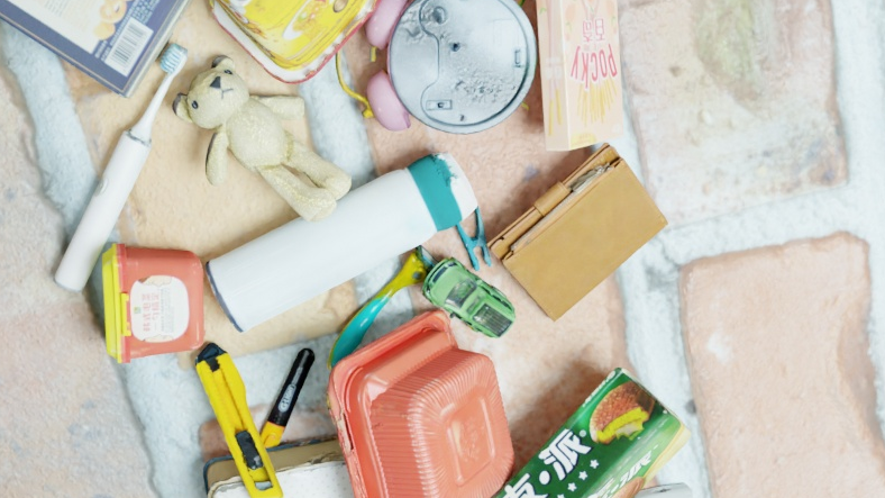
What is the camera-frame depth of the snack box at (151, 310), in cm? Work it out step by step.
Edges: (125, 244), (125, 362)
Actual size across the line of sight: about 9.7 cm
Size in the image = 362 - 244 = 118 px
Focal length: about 1030 px
Depth = focal length * actual size / size in the image = 1030 * 9.7 / 118 = 84.7 cm
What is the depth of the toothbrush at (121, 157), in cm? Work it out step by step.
Edges: (181, 45), (66, 288)
Actual size across the line of sight: about 22.0 cm
Size in the image = sqrt((181 - 66)^2 + (288 - 45)^2) = 269 px
Depth = focal length * actual size / size in the image = 1030 * 22.0 / 269 = 84.2 cm
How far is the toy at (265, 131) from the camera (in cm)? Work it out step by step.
Edges: (177, 94), (350, 189)
Actual size across the line of sight: about 15.7 cm
Size in the image = sqrt((350 - 177)^2 + (189 - 94)^2) = 197 px
Depth = focal length * actual size / size in the image = 1030 * 15.7 / 197 = 82.1 cm
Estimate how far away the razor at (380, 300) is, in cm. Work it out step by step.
Edges: (428, 254), (328, 364)
Actual size across the line of sight: about 12.8 cm
Size in the image = sqrt((428 - 328)^2 + (364 - 254)^2) = 149 px
Depth = focal length * actual size / size in the image = 1030 * 12.8 / 149 = 88.5 cm
